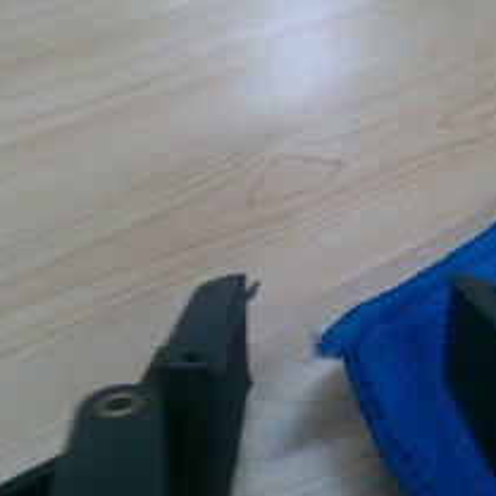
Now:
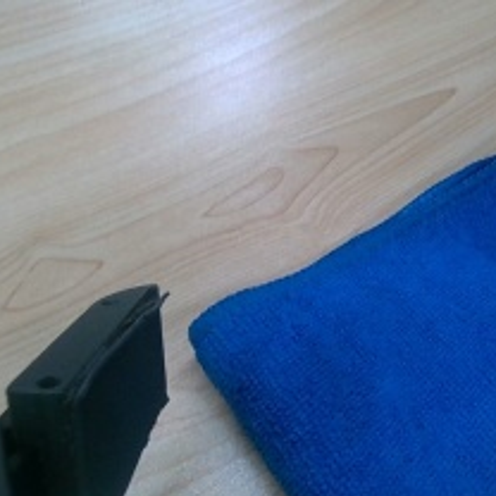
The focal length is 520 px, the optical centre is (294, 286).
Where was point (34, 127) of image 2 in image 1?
[250, 28]
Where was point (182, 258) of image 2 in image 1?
[424, 165]
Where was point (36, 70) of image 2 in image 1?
out of view
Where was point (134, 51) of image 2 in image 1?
out of view
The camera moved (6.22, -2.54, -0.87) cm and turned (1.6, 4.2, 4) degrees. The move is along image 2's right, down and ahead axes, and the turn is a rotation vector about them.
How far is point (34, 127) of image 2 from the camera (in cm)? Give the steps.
Same point in image 1: (250, 28)
Lens distortion: small
Without the rotation = (250, 28) rotated by (-1.6, -4.2, -4) degrees = (195, 48)
Disparity in x = 195 - 34 = 161 px
Pixels from centre = 195 - 294 = -99 px
Depth = (focal length × move right - pixels from centre × move ahead) / disparity = (520 × 6.22 - (-99) × (-0.87)) / 161 = (3234.4 - 86.13) / 161 = 3148.27 / 161 = 19.6 cm
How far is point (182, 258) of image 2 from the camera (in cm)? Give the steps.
Same point in image 1: (424, 165)
Lens distortion: small
Without the rotation = (424, 165) rotated by (-1.6, -4.2, -4) degrees = (375, 175)
Disparity in x = 375 - 182 = 193 px
Pixels from centre = 375 - 294 = 81 px
Depth = (focal length × move right - pixels from centre × move ahead) / disparity = (520 × 6.22 - 81 × (-0.87)) / 193 = (3234.4 - (-70.47)) / 193 = 3304.87 / 193 = 17.1 cm
